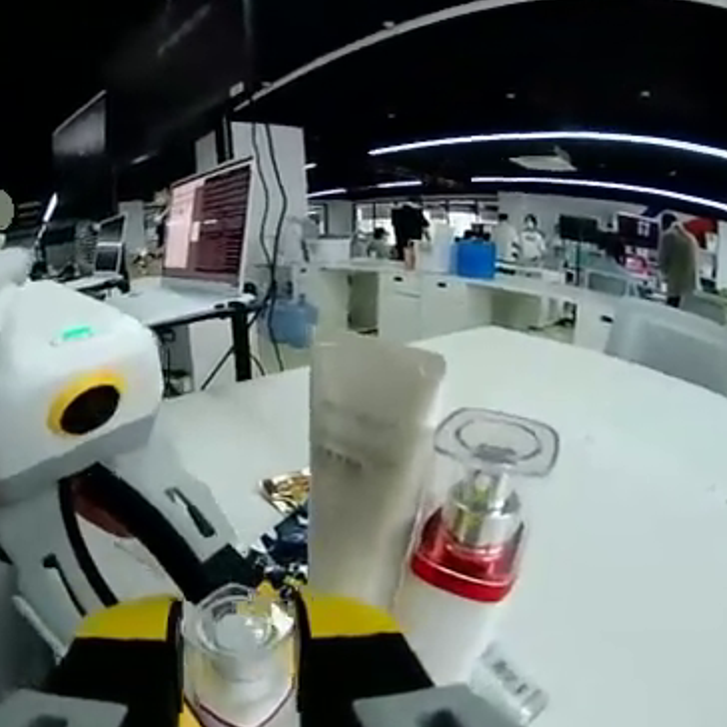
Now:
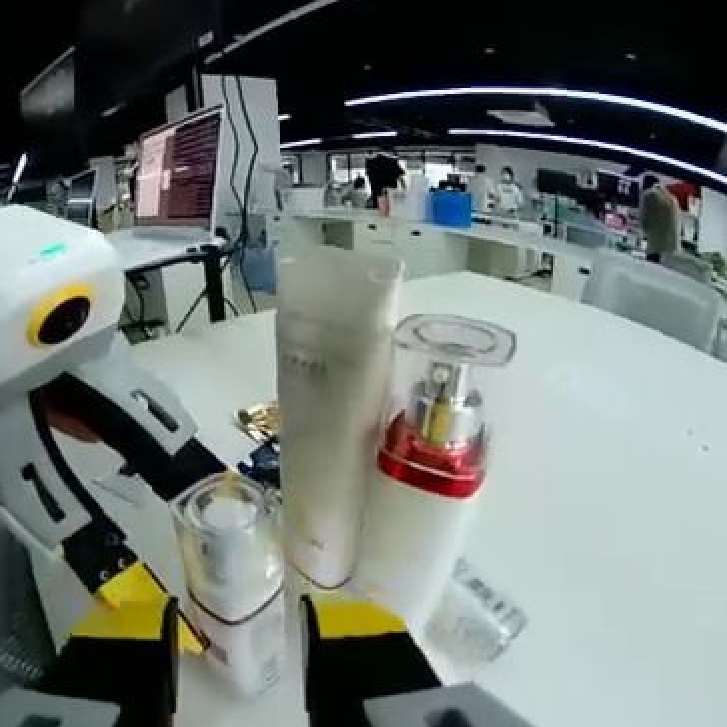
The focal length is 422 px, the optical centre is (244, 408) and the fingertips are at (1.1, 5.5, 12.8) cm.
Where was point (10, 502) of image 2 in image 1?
[28, 591]
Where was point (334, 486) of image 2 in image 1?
[365, 581]
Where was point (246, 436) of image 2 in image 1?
[271, 506]
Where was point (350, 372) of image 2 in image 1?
[387, 469]
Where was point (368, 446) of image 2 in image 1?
[401, 541]
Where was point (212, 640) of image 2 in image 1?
out of view
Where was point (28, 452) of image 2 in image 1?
[51, 542]
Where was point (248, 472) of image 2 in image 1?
[273, 546]
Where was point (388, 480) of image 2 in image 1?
[420, 582]
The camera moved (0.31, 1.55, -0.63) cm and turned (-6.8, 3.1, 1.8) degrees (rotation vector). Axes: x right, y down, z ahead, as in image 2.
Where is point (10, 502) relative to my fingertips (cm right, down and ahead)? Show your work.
Same point in image 1: (28, 591)
Lens distortion: too large to triangulate
Depth by eye ≈ 13.9 cm
Right of the camera ≈ -8.8 cm
Down from the camera ≈ 3.6 cm
Offset = (right, down, depth) − fingertips = (-8.8, 3.6, 13.9) − (1.1, 5.5, 12.8) = (-9.9, -1.9, 1.1) cm
Between the fingers? no
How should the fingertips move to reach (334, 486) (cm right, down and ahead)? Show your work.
Same point in image 1: (365, 581)
Lens distortion: too large to triangulate
Depth by eye ≈ 15.8 cm
Right of the camera ≈ 3.5 cm
Down from the camera ≈ 3.0 cm
Offset = (right, down, depth) − fingertips = (3.5, 3.0, 15.8) − (1.1, 5.5, 12.8) = (2.4, -2.5, 3.0) cm
Between the fingers? no
